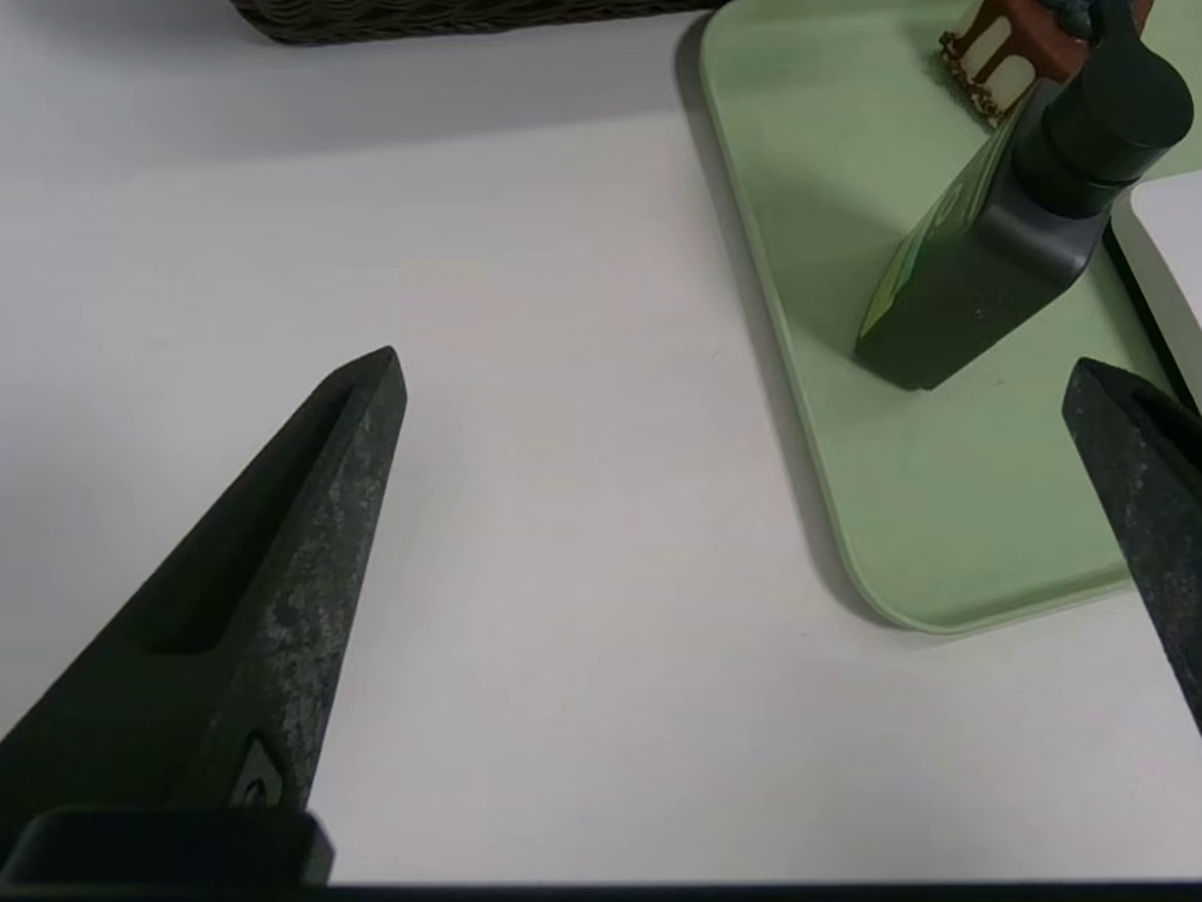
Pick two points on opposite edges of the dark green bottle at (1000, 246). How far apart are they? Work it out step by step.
Real size: about 13.7 cm
Edge pixels: (893, 381), (1155, 55)
Size in the image = sqrt((1155 - 893)^2 + (381 - 55)^2) = 418 px
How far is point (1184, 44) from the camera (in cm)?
42.3
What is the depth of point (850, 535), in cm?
31.5
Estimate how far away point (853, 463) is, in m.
0.325
